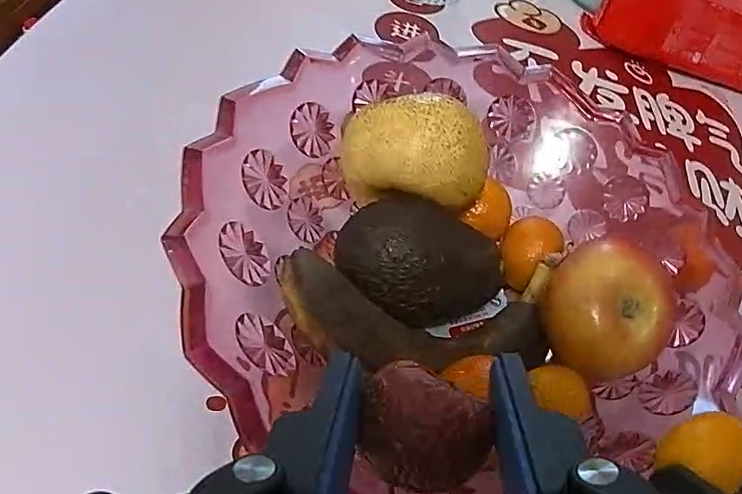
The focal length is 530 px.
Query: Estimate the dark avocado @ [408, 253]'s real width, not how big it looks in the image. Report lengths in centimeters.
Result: approximately 7.3 cm
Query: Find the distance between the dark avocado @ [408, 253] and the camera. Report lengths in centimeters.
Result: approximately 22.6 cm
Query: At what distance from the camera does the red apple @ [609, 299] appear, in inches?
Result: approximately 8.5 in
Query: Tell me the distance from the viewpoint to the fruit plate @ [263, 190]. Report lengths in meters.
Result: approximately 0.242 m
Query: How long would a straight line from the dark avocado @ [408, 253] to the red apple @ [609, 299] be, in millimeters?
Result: approximately 89 mm
